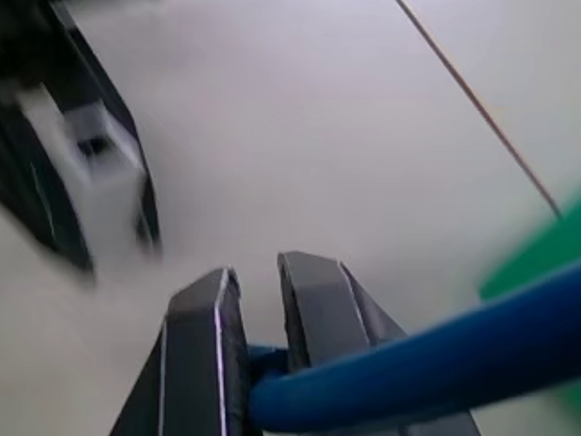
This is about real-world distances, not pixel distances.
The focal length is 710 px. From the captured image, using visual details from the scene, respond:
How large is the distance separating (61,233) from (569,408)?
176mm

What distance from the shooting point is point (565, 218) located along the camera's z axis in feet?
0.815

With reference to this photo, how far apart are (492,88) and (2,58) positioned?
0.761ft

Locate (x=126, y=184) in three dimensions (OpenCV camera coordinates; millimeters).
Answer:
(-46, -9, 194)

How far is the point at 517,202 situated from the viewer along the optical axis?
302 mm

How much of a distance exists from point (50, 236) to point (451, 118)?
0.659ft

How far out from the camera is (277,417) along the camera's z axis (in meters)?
0.067

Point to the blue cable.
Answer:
(528, 322)

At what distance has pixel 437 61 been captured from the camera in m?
0.345

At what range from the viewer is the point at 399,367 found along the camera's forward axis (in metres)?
0.057

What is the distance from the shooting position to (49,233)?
17.7cm

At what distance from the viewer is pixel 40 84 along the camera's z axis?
193 mm

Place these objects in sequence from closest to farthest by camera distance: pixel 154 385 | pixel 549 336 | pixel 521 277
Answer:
pixel 549 336
pixel 154 385
pixel 521 277

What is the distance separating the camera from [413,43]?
34.9 cm

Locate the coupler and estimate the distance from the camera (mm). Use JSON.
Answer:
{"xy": [93, 143], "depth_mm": 189}

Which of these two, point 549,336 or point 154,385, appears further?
point 154,385

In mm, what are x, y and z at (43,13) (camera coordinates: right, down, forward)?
(-71, -59, 200)

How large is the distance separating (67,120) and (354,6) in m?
0.204
